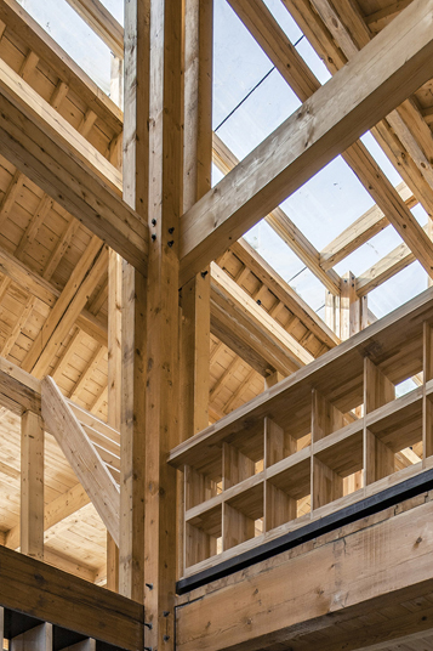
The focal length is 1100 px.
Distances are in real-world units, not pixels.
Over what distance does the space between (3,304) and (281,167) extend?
16.0 feet

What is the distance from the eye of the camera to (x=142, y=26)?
7378 mm

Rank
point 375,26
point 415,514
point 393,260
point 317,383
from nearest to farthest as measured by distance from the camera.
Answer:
point 415,514 < point 317,383 < point 375,26 < point 393,260

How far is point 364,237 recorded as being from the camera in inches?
432

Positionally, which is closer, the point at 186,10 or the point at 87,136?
the point at 186,10

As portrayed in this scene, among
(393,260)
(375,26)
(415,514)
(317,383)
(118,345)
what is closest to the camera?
(415,514)

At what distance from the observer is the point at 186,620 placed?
6.19 m

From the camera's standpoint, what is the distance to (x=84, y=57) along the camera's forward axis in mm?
9215

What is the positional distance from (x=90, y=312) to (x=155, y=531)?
4.26 metres

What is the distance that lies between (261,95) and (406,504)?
530cm

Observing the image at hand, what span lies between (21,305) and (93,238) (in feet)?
3.91

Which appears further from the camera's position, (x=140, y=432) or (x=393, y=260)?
(x=393, y=260)

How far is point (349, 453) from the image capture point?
5.67m

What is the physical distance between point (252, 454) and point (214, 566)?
2.52 feet

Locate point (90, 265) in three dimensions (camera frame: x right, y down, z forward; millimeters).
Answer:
(-1081, -504, 9792)

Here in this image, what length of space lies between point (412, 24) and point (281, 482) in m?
2.43

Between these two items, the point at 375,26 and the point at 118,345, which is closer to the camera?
the point at 118,345

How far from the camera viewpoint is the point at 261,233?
10478 mm

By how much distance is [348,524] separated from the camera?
5.21 m

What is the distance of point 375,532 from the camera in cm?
501

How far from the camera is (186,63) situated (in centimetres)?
751

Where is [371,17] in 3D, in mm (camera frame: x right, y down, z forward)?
(1218, -2371, 8779)

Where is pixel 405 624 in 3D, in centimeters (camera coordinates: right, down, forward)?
(104, 165, 588)
